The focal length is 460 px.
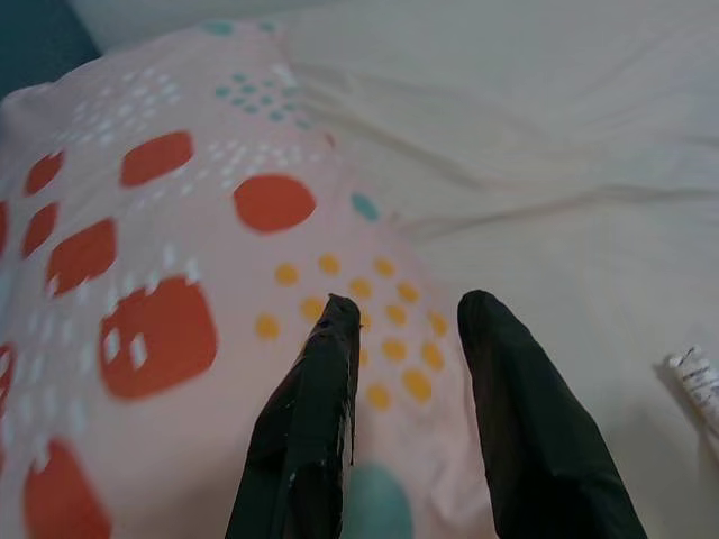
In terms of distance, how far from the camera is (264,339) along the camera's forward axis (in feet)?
0.805

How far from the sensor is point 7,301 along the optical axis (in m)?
0.317

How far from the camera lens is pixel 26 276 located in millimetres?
318

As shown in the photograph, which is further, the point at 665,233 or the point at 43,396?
the point at 665,233

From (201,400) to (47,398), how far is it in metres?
0.088

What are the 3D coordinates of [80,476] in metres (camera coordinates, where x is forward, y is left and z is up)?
(0.224, 0.140, -0.101)

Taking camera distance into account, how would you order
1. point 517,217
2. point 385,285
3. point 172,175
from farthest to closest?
1. point 517,217
2. point 172,175
3. point 385,285

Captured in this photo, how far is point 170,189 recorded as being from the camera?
1.062 feet

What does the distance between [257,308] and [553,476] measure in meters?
0.213

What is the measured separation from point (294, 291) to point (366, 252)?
0.195ft

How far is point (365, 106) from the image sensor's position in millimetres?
600

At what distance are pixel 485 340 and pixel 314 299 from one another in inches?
7.11

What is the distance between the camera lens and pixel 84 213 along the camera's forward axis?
0.332m

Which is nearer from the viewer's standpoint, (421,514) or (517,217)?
(421,514)

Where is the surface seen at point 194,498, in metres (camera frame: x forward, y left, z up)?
(0.220, 0.081, -0.109)

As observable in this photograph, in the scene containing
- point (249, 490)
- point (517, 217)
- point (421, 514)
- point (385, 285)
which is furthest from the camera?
point (517, 217)

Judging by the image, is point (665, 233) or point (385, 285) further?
point (665, 233)

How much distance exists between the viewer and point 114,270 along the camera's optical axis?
284mm

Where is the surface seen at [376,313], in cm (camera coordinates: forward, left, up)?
(26.5, -0.7, -2.4)

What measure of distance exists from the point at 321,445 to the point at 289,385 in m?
0.015

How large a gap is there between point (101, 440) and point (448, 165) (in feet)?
1.373

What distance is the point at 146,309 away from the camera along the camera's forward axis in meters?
0.260

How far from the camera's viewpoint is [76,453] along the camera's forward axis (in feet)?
0.748
